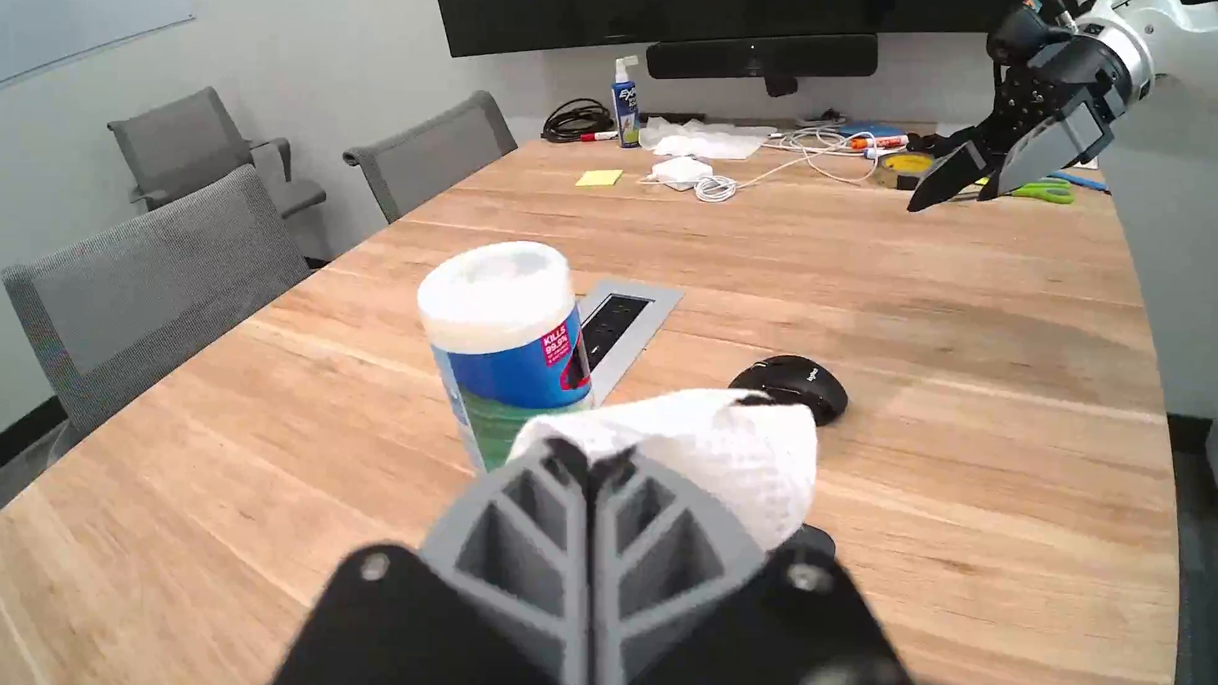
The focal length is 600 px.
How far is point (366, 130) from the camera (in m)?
2.076
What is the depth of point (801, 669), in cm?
5.7
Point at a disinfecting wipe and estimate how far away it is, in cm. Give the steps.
Location: (499, 312)
Opposite edges: (440, 373), (579, 326)
Span in the image = sqrt((579 - 440)**2 + (373 - 326)**2) = 147 px
True span ~ 9.8 cm
Depth = focal length * true span / span in the image = 600 * 9.8 / 147 = 40.0 cm
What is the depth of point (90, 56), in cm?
193.9
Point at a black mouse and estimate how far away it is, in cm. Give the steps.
Location: (792, 381)
Opposite edges: (752, 365), (846, 406)
Span in the image = sqrt((846 - 752)**2 + (406 - 365)**2) = 103 px
True span ~ 8.9 cm
Depth = focal length * true span / span in the image = 600 * 8.9 / 103 = 51.8 cm
